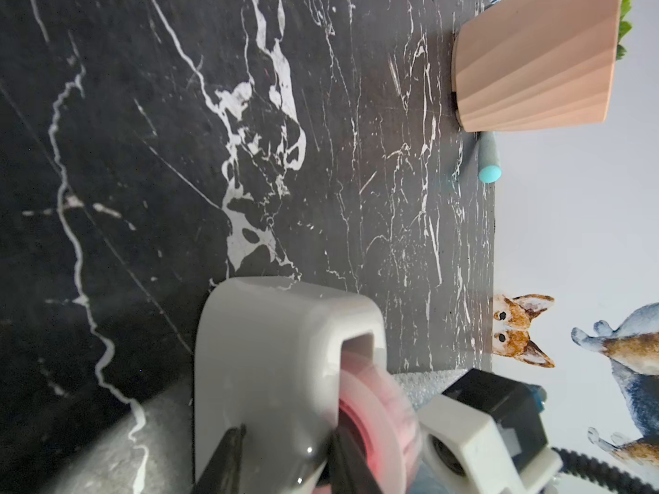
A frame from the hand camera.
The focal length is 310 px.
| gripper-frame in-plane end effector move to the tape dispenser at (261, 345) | left: 0.3in / up: 1.0in |
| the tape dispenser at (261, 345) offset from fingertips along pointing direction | 0.5in |
